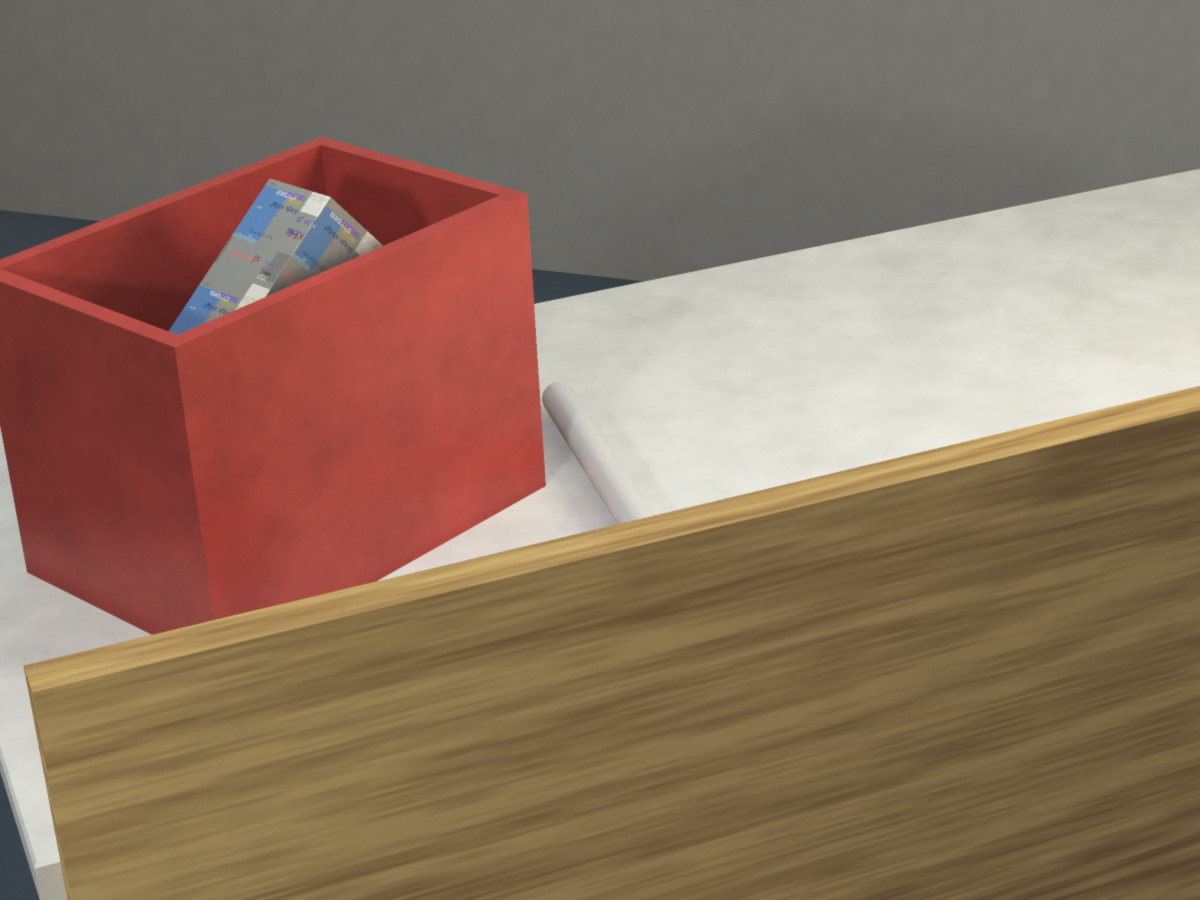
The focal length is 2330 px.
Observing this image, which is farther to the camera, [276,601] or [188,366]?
[276,601]

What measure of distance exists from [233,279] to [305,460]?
0.128 metres

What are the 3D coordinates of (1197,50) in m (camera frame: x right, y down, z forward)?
(0.949, -0.635, 3.700)

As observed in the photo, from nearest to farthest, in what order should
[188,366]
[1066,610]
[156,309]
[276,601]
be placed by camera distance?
[1066,610] < [188,366] < [276,601] < [156,309]

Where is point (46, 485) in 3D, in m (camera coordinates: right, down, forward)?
(-0.358, 0.023, 1.507)

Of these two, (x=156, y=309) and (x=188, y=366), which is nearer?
(x=188, y=366)

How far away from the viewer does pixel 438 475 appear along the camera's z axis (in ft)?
5.100

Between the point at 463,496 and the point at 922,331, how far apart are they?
1.501 ft

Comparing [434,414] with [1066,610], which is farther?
[434,414]

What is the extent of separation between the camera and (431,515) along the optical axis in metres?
1.560

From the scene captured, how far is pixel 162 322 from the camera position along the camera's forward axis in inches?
62.32

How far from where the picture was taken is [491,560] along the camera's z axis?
911 mm

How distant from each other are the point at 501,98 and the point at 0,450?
2.565 meters

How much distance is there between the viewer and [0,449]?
173.7cm

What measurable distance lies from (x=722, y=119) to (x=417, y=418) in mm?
2620

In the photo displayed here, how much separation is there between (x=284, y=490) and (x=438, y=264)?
179 millimetres

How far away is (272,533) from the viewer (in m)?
1.450

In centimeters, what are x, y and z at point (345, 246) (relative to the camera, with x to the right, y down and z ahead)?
(-16.3, -13.0, 148.8)

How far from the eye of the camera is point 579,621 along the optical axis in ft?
3.018

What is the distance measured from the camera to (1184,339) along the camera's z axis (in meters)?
1.812

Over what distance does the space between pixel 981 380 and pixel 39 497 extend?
27.70 inches

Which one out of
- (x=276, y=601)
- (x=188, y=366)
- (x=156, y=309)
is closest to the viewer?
(x=188, y=366)

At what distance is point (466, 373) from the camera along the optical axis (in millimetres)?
1548
